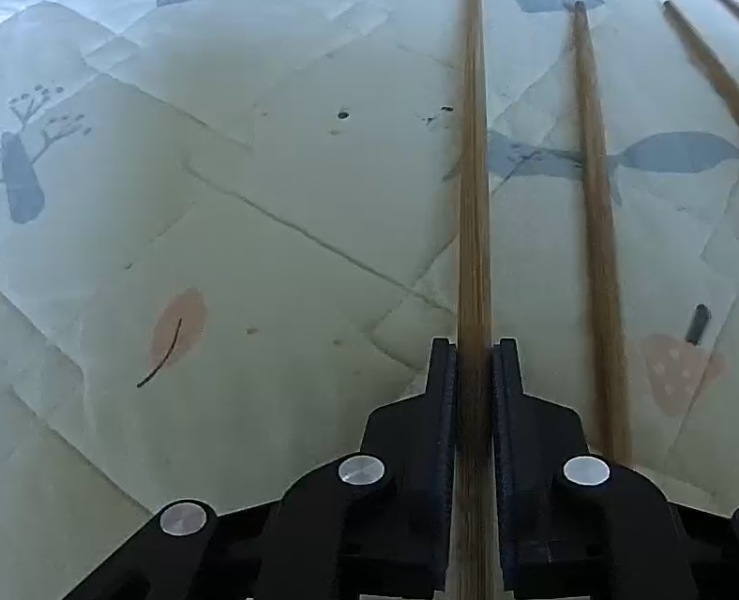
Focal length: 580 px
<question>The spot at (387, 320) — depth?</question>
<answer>14.2 centimeters</answer>
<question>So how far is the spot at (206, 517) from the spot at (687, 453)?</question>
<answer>11.1 centimeters</answer>
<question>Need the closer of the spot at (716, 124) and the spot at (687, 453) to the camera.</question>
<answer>the spot at (687, 453)</answer>
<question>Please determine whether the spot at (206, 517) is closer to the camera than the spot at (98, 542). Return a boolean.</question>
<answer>true</answer>
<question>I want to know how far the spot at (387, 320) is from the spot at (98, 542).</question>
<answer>9.1 centimeters</answer>
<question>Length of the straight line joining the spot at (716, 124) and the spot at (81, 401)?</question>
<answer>22.0 centimeters</answer>
